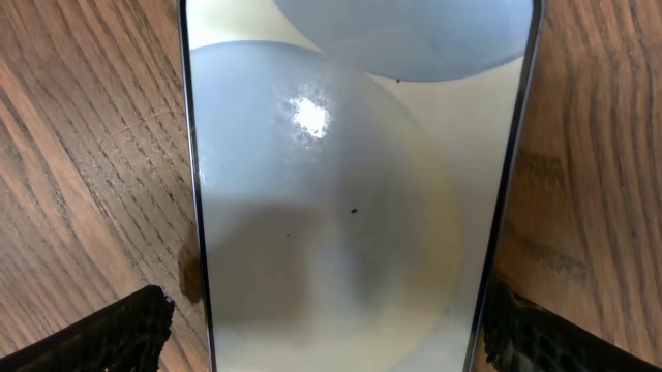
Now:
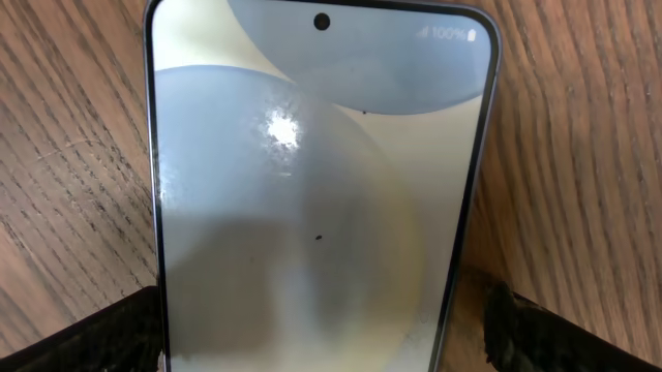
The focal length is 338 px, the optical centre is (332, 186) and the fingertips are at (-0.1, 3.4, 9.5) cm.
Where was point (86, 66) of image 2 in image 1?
[173, 37]
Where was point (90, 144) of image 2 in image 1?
[173, 115]
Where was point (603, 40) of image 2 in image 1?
out of view
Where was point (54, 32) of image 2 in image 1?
[145, 3]
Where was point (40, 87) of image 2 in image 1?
[130, 58]
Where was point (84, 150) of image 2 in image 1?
[167, 121]
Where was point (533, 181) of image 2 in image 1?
[626, 160]
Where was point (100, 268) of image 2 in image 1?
[176, 237]
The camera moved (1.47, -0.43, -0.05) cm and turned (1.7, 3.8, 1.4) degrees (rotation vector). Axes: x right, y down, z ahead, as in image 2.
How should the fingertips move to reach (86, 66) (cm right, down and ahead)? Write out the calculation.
Same point in image 1: (173, 37)
Lens distortion: small
Corrected for the turn = (173, 37) rotated by (-1.7, -3.8, -1.4) degrees = (143, 48)
Shift in x = 143 - 86 = 57 px
Pixels from centre = 143 - 332 = -189 px
Depth = (focal length · move right - pixels from centre · move ahead) / shift = (338 · 1.47 - (-189) · (-0.05)) / 57 = (496.86 - 9.45) / 57 = 487.41 / 57 = 8.6 cm
Right of the camera = (x - centre x) · depth / focal length = (86 - 332) · 8.6 / 338 = -6.3 cm
Down from the camera = (y - centre y) · depth / focal length = (66 - 186) · 8.6 / 338 = -3.1 cm
From the fingertips = (right, down, depth) - fingertips = (-6.3, -3.1, 8.6) - (-0.1, 3.4, 9.5) = (-6.2, -6.5, -0.9) cm
Between the fingers? no
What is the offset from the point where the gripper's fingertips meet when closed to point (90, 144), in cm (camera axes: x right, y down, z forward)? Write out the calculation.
Same point in image 1: (173, 115)
Lens distortion: small
Corrected for the turn = (173, 115) rotated by (-1.7, -3.8, -1.4) degrees = (144, 127)
Shift in x = 144 - 90 = 54 px
Pixels from centre = 144 - 332 = -188 px
Depth = (focal length · move right - pixels from centre · move ahead) / shift = (338 · 1.47 - (-188) · (-0.05)) / 54 = (496.86 - 9.4) / 54 = 487.46 / 54 = 9.0 cm
Right of the camera = (x - centre x) · depth / focal length = (90 - 332) · 9.0 / 338 = -6.4 cm
Down from the camera = (y - centre y) · depth / focal length = (144 - 186) · 9.0 / 338 = -1.1 cm
From the fingertips = (right, down, depth) - fingertips = (-6.4, -1.1, 9.0) - (-0.1, 3.4, 9.5) = (-6.3, -4.5, -0.5) cm
Between the fingers? no
